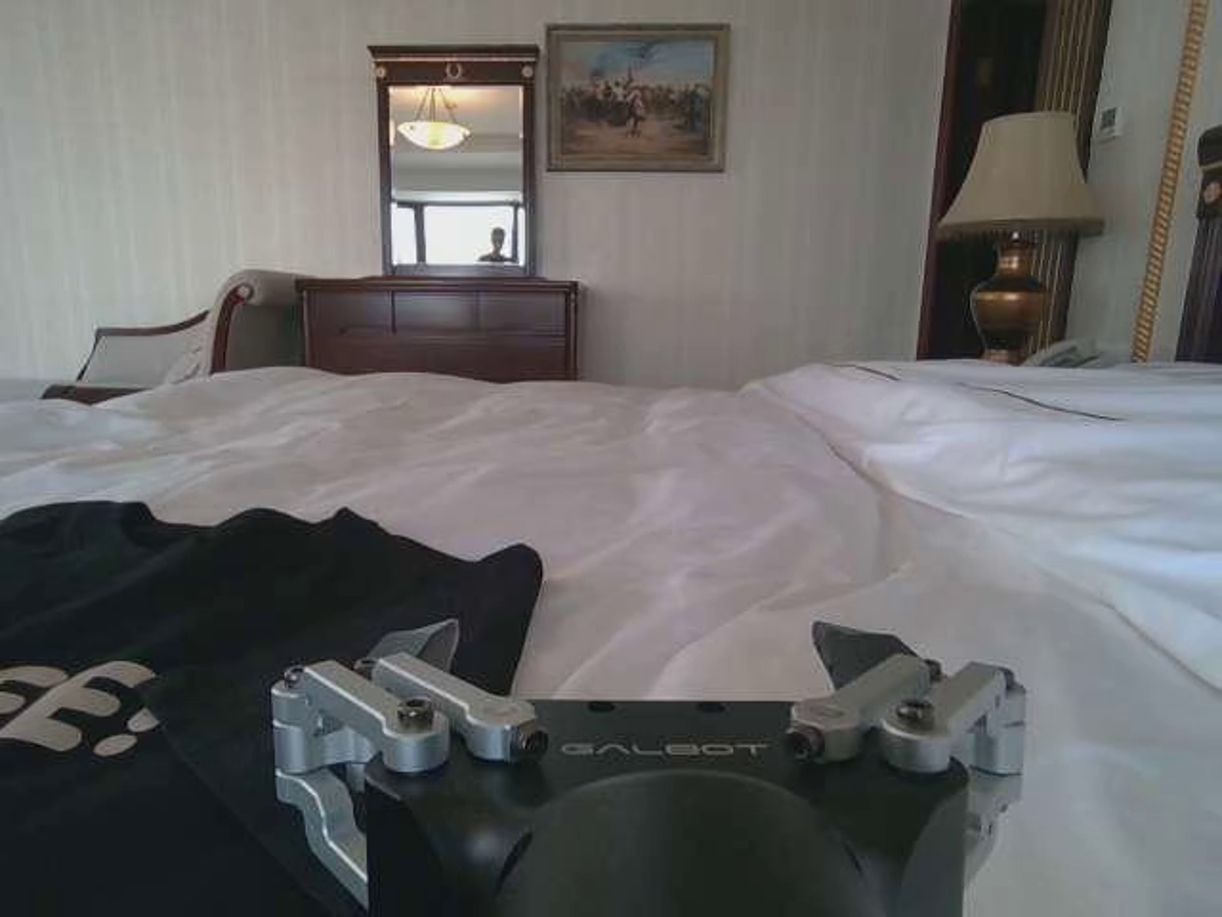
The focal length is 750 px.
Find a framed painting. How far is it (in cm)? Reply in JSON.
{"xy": [634, 90], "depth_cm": 326.2}
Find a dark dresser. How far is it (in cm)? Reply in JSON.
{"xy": [493, 329], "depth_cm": 303.2}
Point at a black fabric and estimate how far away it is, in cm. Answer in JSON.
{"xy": [134, 831], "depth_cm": 24.8}
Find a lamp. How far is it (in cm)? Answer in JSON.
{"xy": [1024, 190], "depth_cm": 199.6}
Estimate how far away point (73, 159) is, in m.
3.407
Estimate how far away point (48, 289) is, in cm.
353.1
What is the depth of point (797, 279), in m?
3.408
